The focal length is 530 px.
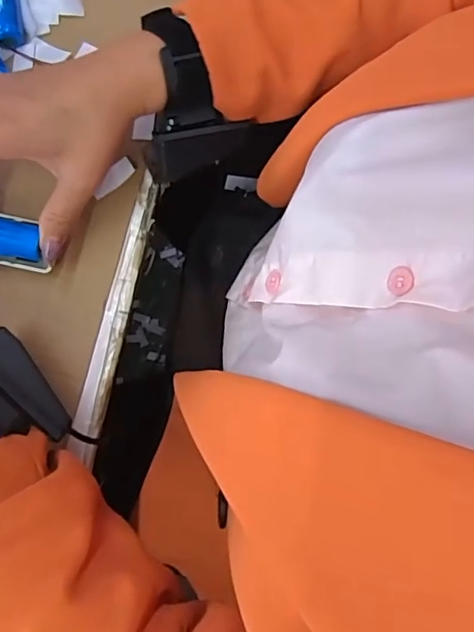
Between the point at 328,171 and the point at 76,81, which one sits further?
the point at 76,81

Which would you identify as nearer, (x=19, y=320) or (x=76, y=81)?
(x=76, y=81)

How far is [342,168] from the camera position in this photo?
0.746ft

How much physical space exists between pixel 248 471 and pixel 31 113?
0.717 feet

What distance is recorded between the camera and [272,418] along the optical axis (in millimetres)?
221

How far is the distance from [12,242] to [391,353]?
234 millimetres

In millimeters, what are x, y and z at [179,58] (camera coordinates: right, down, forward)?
(-34, -151, 283)

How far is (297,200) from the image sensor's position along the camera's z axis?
9.87 inches

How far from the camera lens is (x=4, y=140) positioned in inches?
10.89

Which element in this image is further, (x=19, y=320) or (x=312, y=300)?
(x=19, y=320)

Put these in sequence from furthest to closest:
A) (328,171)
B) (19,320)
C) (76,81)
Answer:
(19,320), (76,81), (328,171)

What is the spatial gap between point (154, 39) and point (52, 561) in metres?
0.275

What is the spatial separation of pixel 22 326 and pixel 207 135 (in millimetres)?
178

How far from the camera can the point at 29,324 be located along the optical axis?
13.75 inches

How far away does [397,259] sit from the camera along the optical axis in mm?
224

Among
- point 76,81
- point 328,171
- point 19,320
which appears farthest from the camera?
point 19,320

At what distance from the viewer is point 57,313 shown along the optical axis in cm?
35.7

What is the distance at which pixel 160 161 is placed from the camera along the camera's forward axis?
0.317 metres

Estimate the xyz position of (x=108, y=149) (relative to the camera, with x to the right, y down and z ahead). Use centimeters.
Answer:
(-7.8, -10.1, 29.5)

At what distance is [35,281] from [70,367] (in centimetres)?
6.5

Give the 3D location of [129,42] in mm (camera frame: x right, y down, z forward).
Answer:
(-66, -171, 296)

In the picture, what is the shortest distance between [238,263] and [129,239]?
0.142 metres

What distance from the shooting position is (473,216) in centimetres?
19.3
